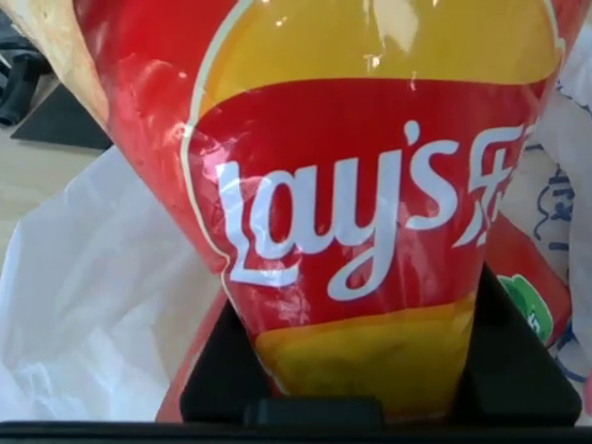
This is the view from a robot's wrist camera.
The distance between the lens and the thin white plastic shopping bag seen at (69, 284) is 15.2 cm.
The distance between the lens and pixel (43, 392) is 13.9 cm.
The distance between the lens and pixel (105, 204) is 16.6 cm.
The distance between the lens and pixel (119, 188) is 17.2 cm.
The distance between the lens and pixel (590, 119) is 15.4 cm.
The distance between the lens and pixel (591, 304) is 13.6 cm.
